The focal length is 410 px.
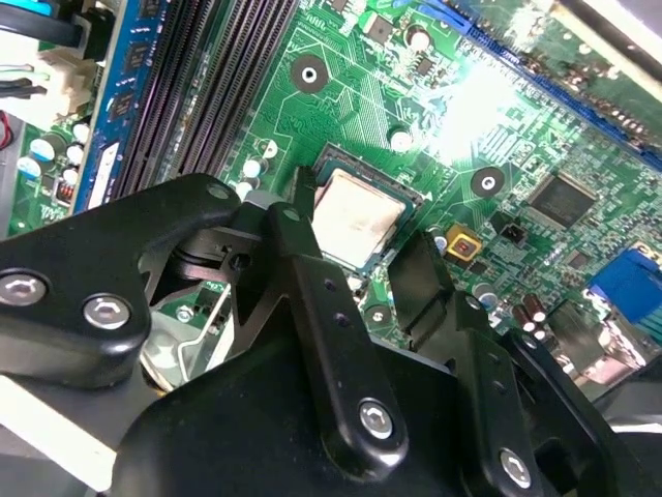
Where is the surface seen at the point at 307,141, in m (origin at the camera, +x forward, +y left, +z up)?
(0.146, 0.008, 0.037)

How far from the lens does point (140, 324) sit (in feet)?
0.210

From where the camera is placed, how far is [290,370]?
0.231ft

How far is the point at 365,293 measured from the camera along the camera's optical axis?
0.177 m

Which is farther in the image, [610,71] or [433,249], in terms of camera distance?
[433,249]

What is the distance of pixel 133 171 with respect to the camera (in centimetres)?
14.6

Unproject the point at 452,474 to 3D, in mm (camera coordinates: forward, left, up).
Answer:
(69, -21, -39)

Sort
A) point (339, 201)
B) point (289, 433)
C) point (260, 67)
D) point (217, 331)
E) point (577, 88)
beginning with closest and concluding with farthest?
1. point (289, 433)
2. point (577, 88)
3. point (260, 67)
4. point (339, 201)
5. point (217, 331)

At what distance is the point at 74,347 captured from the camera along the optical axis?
0.057m

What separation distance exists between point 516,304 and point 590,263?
0.034 m

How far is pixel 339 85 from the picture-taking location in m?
0.136

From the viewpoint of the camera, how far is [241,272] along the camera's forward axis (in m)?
0.108

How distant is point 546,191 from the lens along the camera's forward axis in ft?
0.501

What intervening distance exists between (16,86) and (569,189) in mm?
181

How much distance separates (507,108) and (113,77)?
0.121 meters

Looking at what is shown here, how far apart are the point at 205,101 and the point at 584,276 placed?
0.167m

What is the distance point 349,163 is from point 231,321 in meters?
0.079

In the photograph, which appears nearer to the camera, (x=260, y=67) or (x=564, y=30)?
(x=564, y=30)

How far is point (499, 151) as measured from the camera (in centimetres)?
14.6

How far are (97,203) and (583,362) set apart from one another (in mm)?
189

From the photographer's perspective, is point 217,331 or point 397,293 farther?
point 217,331

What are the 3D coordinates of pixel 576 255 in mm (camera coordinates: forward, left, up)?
(167, -101, -4)

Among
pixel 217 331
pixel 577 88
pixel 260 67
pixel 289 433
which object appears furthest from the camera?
pixel 217 331
